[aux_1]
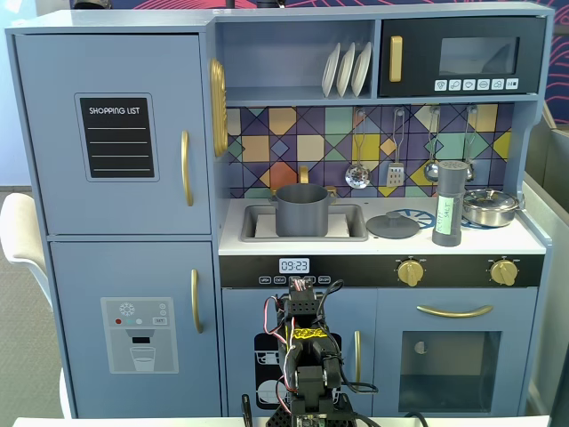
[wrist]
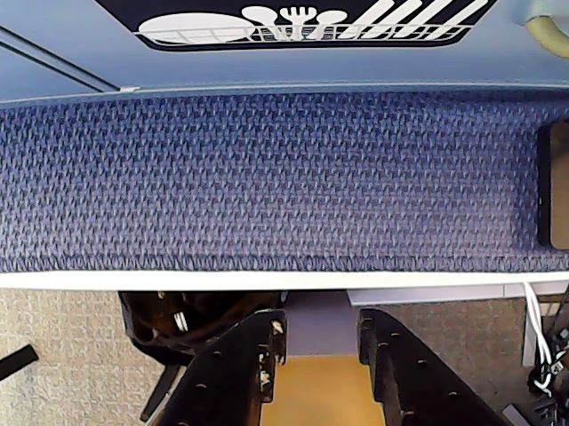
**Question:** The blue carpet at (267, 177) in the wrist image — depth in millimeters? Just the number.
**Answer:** 324

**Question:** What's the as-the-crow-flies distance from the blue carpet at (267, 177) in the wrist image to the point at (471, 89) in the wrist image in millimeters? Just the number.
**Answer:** 122

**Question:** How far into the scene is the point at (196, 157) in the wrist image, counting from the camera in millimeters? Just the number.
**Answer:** 323

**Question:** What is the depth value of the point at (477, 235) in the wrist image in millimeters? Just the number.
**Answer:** 322

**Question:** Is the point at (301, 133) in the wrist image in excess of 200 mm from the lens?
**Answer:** yes

